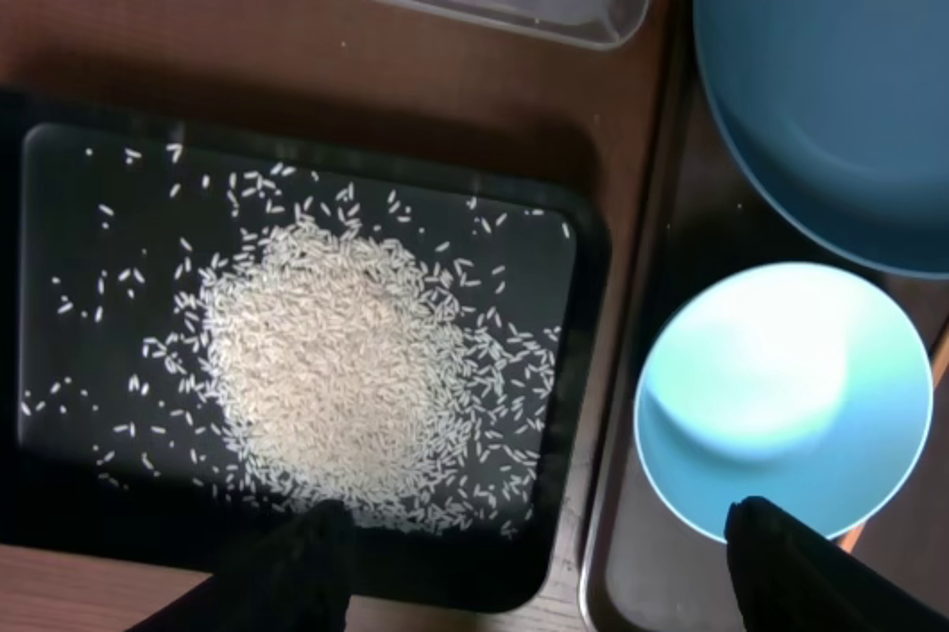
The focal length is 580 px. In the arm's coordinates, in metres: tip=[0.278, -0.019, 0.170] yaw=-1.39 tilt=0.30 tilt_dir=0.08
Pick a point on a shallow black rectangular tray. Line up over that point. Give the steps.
Shallow black rectangular tray: at (38, 502)
Where the gripper would land: (523, 336)
Error right in the picture: about -0.227 m
Error up in the picture: about -0.078 m
Picture right, in the arm's axes = (cos(yaw), sin(yaw)) = (cos(-1.39), sin(-1.39)) = (0.180, -0.984)
Picture up, in the arm's axes = (-sin(yaw), cos(yaw)) = (0.984, 0.180)
Move = error right * picture right + error up * picture up = -0.227 * (0.180, -0.984) + (-0.078) * (0.984, 0.180) = (-0.118, 0.209) m
Goal = tip + move = (0.278, -0.019) + (-0.118, 0.209) = (0.160, 0.190) m
Length of the move = sqrt((-0.118)^2 + 0.209^2) = 0.240 m
Lined up to begin with (within 0.02 m)? 0.240 >= 0.02, so no
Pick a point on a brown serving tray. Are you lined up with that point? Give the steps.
Brown serving tray: at (654, 570)
Where the gripper would land: (523, 336)
Error right in the picture: about 0.067 m
Error up in the picture: about -0.120 m
Picture right, in the arm's axes = (cos(yaw), sin(yaw)) = (cos(-1.39), sin(-1.39)) = (0.180, -0.984)
Picture up, in the arm's axes = (-sin(yaw), cos(yaw)) = (0.984, 0.180)
Move = error right * picture right + error up * picture up = 0.067 * (0.180, -0.984) + (-0.120) * (0.984, 0.180) = (-0.106, -0.088) m
Goal = tip + move = (0.278, -0.019) + (-0.106, -0.088) = (0.172, -0.107) m
Length of the move = sqrt((-0.106)^2 + (-0.088)^2) = 0.138 m
Lined up (within 0.02 m)? 0.138 >= 0.02, so no
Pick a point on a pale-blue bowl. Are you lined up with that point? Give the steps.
Pale-blue bowl: at (822, 455)
Where the gripper would land: (523, 336)
Error right in the picture: about 0.139 m
Error up in the picture: about -0.053 m
Picture right, in the arm's axes = (cos(yaw), sin(yaw)) = (cos(-1.39), sin(-1.39)) = (0.180, -0.984)
Picture up, in the arm's axes = (-sin(yaw), cos(yaw)) = (0.984, 0.180)
Move = error right * picture right + error up * picture up = 0.139 * (0.180, -0.984) + (-0.053) * (0.984, 0.180) = (-0.027, -0.146) m
Goal = tip + move = (0.278, -0.019) + (-0.027, -0.146) = (0.251, -0.165) m
Length of the move = sqrt((-0.027)^2 + (-0.146)^2) = 0.148 m
Lined up (within 0.02 m)? 0.148 >= 0.02, so no
